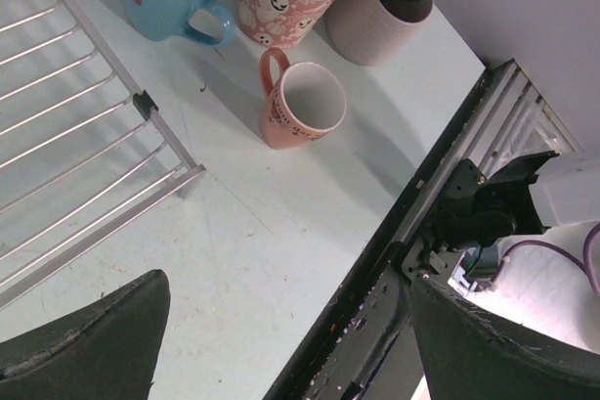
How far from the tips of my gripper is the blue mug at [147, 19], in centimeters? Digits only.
34.0
